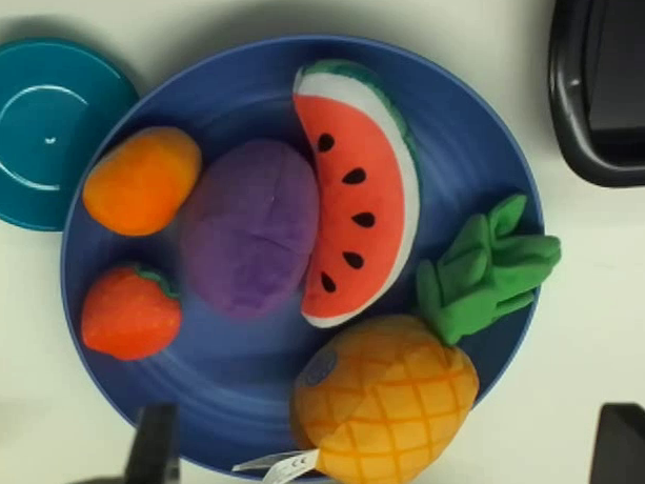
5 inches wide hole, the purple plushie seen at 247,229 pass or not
Yes.

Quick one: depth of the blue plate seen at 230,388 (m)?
0.467

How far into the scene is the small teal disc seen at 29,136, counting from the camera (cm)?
39.0

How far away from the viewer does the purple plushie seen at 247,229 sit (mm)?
354

